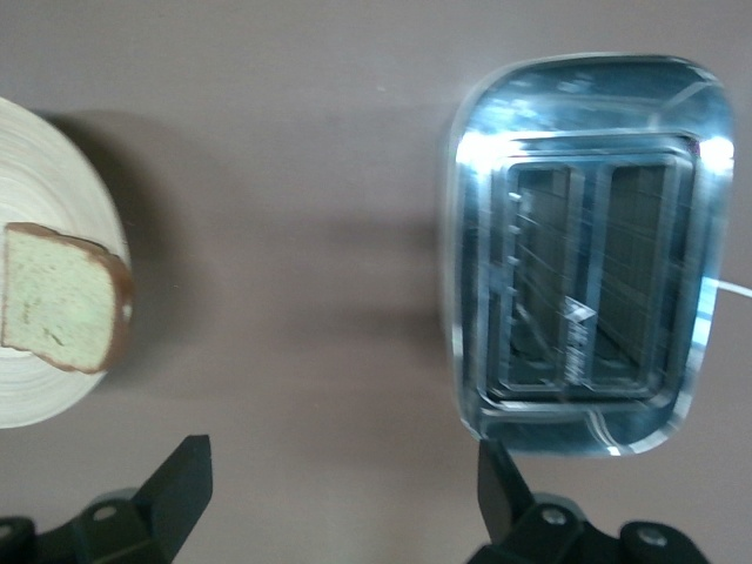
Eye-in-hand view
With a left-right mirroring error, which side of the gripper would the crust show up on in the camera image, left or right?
right
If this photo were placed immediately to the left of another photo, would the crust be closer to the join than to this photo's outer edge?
no
